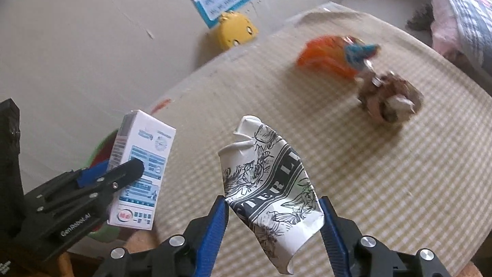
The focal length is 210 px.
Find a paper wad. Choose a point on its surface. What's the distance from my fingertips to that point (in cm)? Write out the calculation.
Where the fingertips would meet: pixel (274, 208), depth ≈ 12.9 cm
Paper wad: pixel (269, 190), depth ≈ 11.5 cm
Ahead = object depth - fingertip depth = 11.5 - 12.9 = -1.4 cm
Right of the fingertips ≈ -0.3 cm
Down from the fingertips ≈ -1.4 cm
Distance = √(ahead² + right² + down²) = √((-1.4)² + (-0.3)² + (-1.4)²) = 2.0 cm
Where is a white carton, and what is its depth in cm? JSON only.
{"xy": [142, 137], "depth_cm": 17.0}
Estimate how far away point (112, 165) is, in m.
0.158
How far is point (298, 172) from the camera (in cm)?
11.5
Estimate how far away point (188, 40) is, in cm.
62.1
